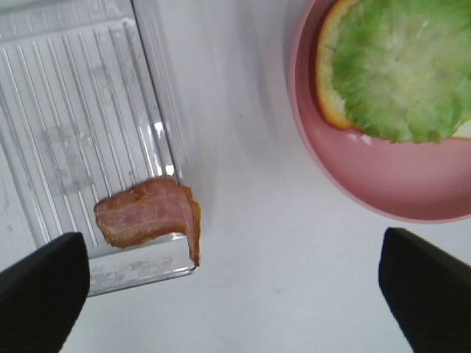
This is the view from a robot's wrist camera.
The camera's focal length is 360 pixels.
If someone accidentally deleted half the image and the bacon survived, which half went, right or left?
Right
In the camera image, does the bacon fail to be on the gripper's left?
No
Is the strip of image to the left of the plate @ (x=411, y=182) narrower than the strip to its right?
No
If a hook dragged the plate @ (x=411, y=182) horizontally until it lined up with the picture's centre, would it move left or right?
Left
